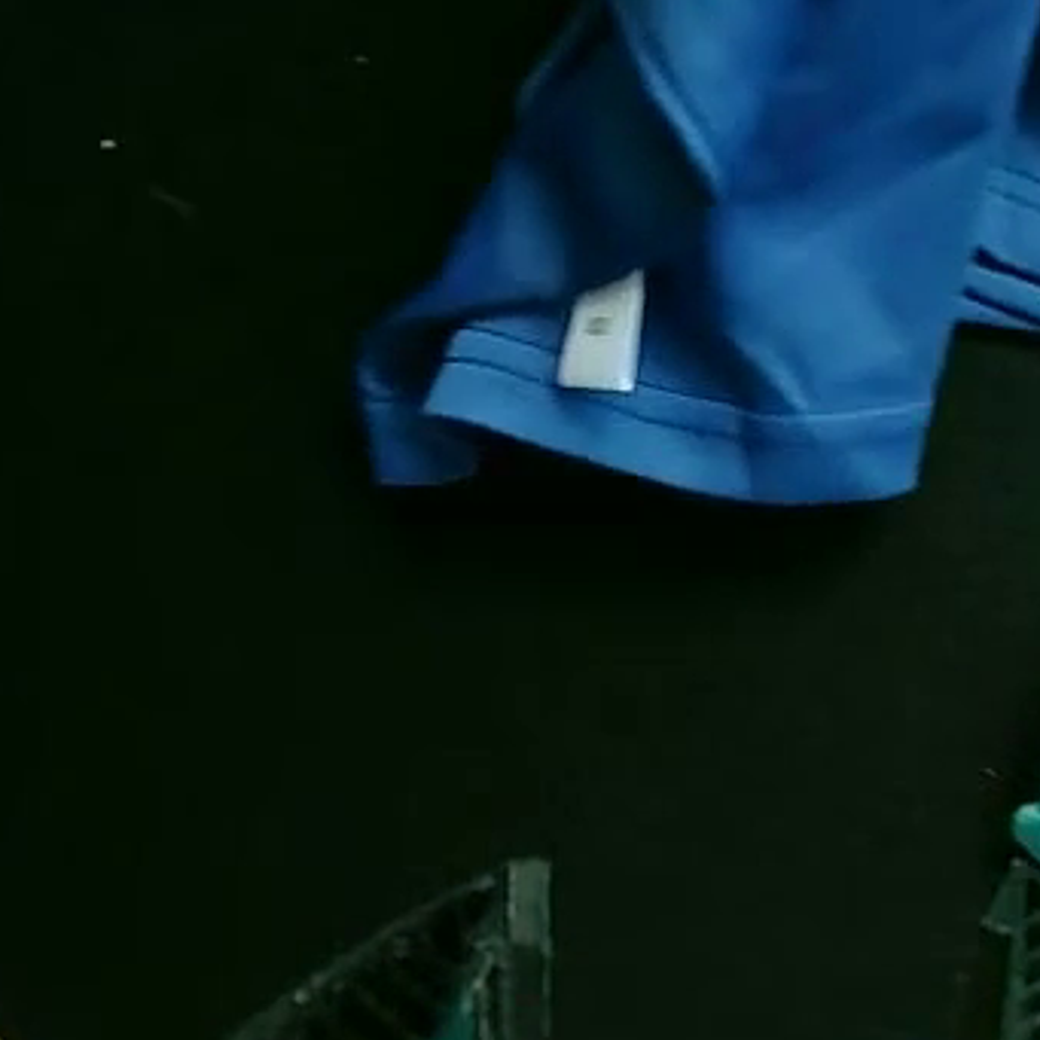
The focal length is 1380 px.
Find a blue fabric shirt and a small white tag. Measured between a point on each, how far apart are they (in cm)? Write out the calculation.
Blue fabric shirt: pixel (831, 172), depth ≈ 22.3 cm
Small white tag: pixel (602, 337), depth ≈ 23.2 cm
Gap across the image ≈ 4.4 cm
Depth gap = 23.2 − 22.3 = 0.9 cm
Distance = √(gap across the image² + depth gap²) = √(4.4² + 0.9²) = 4.5 cm
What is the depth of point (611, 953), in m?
0.265
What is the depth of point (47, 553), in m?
0.276
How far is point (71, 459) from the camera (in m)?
0.275
